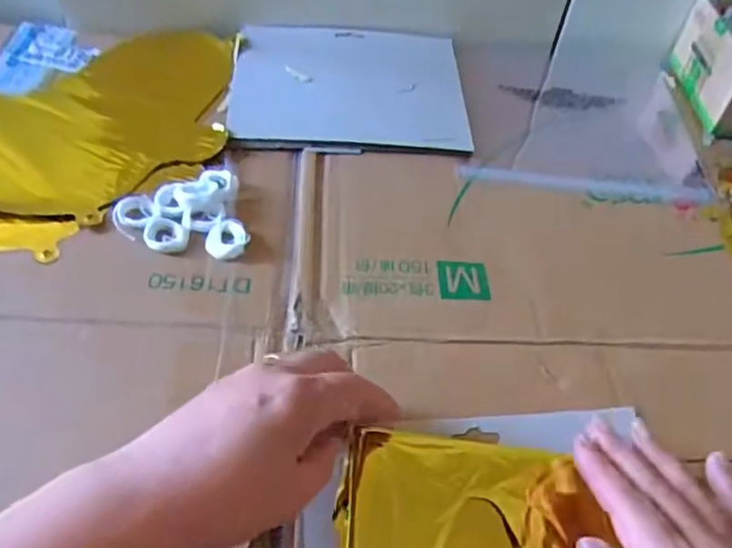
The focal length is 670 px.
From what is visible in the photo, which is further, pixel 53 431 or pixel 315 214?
pixel 315 214

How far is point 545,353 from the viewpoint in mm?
413

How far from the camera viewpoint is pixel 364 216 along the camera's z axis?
477 millimetres

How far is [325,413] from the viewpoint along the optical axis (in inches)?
11.63

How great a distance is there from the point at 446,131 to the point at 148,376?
308mm

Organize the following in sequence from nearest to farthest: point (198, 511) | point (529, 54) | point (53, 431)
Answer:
point (198, 511) → point (53, 431) → point (529, 54)

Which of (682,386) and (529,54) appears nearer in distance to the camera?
(682,386)

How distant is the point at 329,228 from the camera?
1.535 feet

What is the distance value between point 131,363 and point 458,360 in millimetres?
192

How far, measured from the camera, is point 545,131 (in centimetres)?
57.8

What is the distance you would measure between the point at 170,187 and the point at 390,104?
0.672ft

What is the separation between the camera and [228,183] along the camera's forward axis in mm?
472

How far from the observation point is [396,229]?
0.47 metres

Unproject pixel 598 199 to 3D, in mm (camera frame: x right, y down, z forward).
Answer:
(177, -57, 509)

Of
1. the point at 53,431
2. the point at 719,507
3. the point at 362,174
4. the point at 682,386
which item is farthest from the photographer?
the point at 362,174

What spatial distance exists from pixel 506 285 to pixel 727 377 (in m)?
0.14

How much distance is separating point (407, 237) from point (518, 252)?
0.08 m

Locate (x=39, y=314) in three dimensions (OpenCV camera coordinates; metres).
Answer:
(-0.197, 0.024, 0.402)

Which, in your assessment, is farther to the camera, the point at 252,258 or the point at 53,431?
the point at 252,258

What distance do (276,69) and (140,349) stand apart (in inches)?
11.61

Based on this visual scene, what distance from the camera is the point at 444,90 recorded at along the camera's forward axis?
1.925 feet

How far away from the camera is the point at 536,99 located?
0.61 metres

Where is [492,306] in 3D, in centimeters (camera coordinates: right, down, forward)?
(8.2, 2.1, 43.4)
